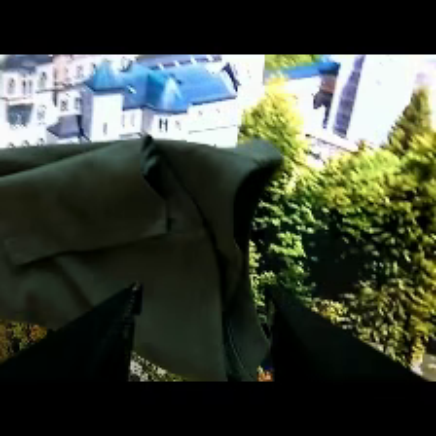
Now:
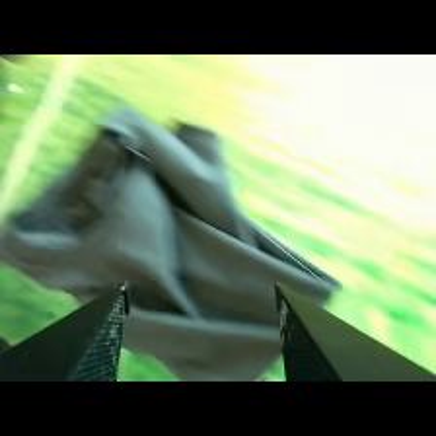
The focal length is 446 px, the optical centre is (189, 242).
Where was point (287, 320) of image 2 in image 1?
on the gripper
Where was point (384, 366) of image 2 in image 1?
on the gripper
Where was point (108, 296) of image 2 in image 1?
on the gripper
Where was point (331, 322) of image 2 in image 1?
on the gripper
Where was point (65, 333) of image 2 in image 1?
on the gripper
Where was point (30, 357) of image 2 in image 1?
on the gripper
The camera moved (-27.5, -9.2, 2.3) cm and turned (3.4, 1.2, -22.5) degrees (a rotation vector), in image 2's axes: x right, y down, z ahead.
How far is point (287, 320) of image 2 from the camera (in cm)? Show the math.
Match in image 1: it moves with the camera, so can't triangulate
Depth ~ 14.9 cm
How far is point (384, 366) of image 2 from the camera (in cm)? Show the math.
Match in image 1: it moves with the camera, so can't triangulate
Depth ~ 10.4 cm
